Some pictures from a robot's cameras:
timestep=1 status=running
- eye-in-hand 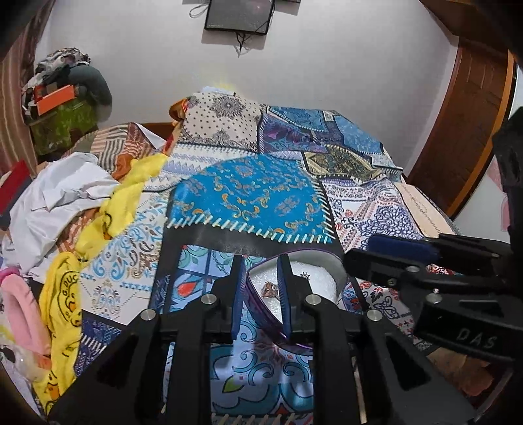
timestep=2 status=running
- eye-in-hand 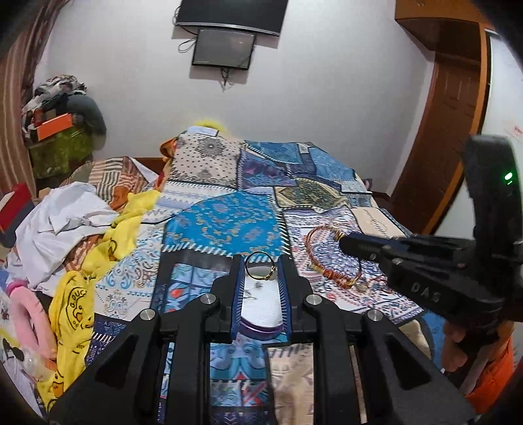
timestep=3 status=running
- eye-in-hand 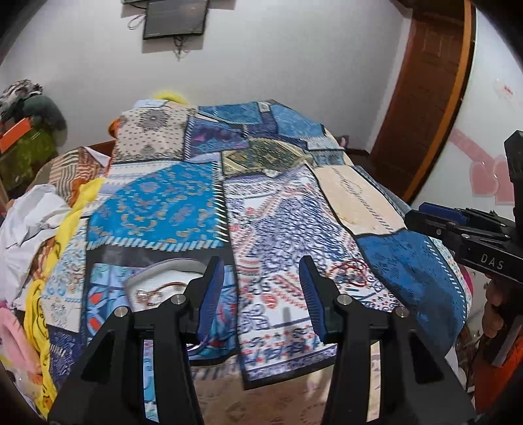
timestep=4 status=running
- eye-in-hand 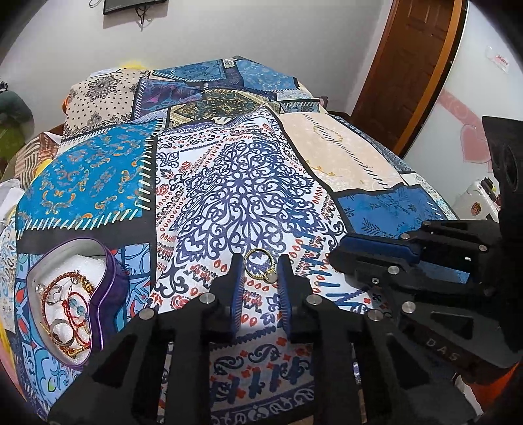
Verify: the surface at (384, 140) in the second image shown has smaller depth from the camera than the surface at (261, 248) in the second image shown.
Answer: no
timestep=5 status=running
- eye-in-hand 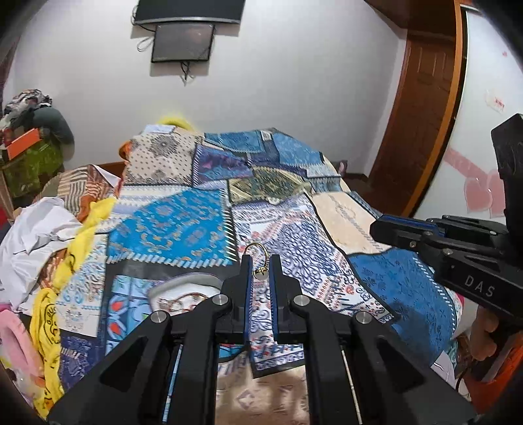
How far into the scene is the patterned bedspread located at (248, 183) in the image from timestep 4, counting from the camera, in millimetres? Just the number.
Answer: 153
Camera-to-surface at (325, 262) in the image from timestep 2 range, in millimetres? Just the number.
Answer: 301
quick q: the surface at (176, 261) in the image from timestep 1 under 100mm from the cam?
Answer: no
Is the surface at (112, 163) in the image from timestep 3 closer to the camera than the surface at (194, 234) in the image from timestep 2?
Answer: no
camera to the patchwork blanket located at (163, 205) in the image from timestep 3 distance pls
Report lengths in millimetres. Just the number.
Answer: 287
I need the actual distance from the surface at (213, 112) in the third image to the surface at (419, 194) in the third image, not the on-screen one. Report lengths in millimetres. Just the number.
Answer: 1306
